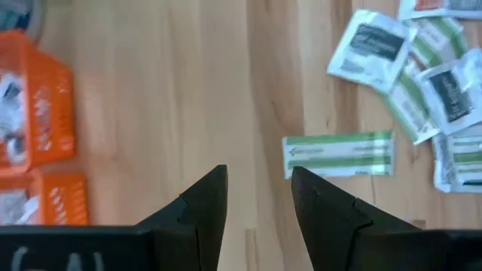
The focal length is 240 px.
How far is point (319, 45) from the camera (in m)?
0.200
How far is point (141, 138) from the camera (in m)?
0.228
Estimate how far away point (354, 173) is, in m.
0.194
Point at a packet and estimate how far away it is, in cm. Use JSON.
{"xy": [370, 56], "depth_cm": 19.1}
